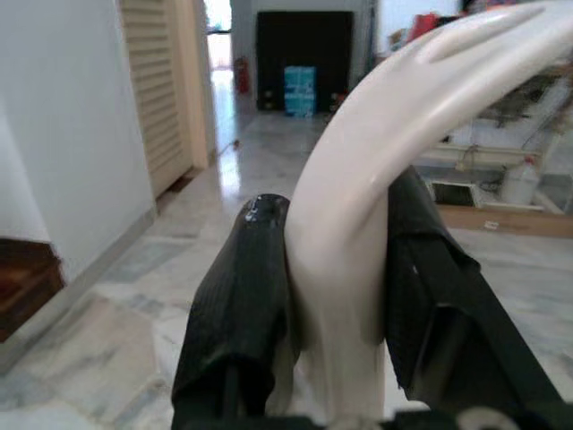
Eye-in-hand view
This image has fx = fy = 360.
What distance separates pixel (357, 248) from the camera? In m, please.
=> ~0.063 metres
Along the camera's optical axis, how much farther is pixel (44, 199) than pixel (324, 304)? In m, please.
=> ~0.951 metres
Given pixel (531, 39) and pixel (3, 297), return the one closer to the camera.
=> pixel (531, 39)
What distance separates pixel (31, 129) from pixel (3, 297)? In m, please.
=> ~0.445 metres
